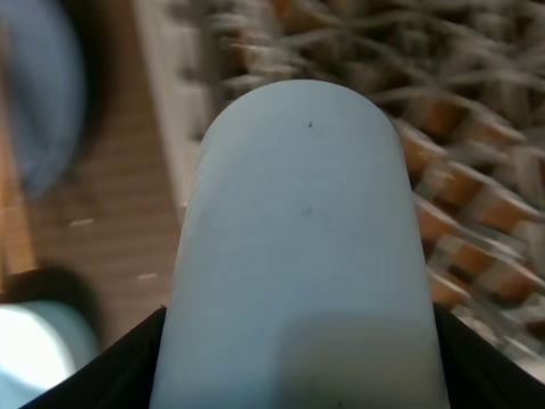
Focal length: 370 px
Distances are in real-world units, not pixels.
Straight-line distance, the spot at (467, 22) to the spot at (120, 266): 33 cm.
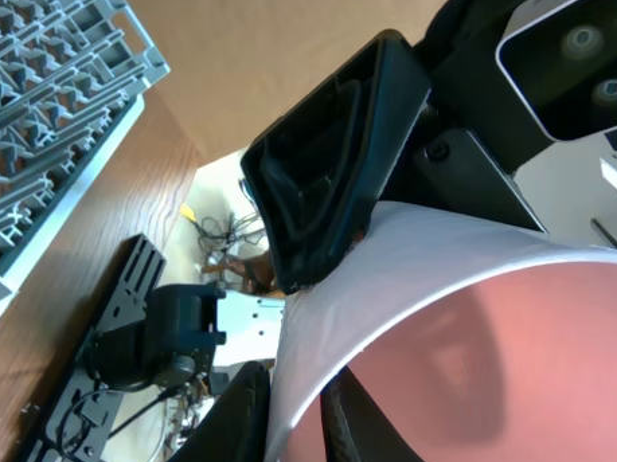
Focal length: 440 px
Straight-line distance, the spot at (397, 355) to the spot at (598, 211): 510 cm.
